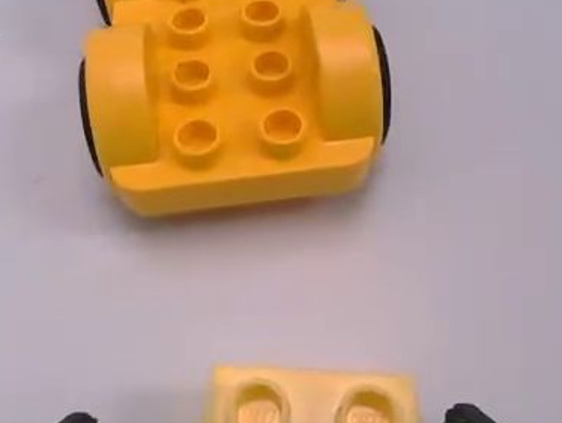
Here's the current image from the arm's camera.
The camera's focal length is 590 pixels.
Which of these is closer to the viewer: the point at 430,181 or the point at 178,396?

The point at 178,396 sits closer.

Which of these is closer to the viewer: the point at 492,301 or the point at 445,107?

The point at 492,301 sits closer.

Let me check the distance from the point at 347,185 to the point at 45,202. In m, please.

0.068 m

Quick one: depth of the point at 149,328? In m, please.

I'd estimate 0.116 m.

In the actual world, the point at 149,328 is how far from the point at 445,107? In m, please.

Roughly 0.087 m.

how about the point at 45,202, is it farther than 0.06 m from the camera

Yes

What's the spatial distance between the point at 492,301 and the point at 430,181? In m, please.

I'd say 0.031 m.

